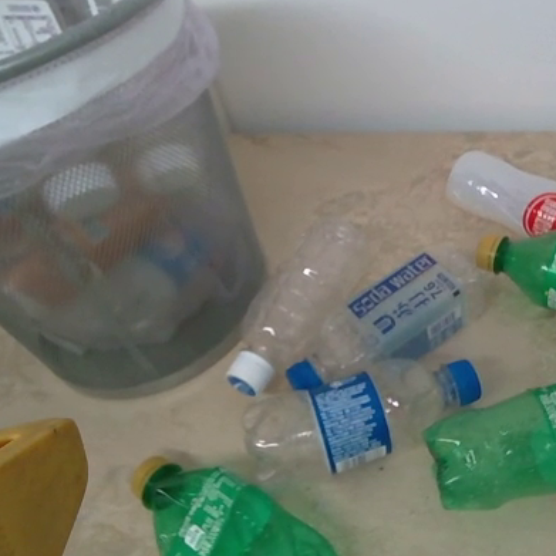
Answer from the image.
- distance camera to the red-labelled bottle at x=546, y=209: 46.6 centimeters.
- fingertip distance (the blue-capped bottle at x=354, y=420): 26.2 centimeters.
- jaw tip to the blue-labelled bottle at x=397, y=313 distance: 31.2 centimeters.
- the bin at x=198, y=178 lateral position vs fingertips: Left by 11.3 centimeters.
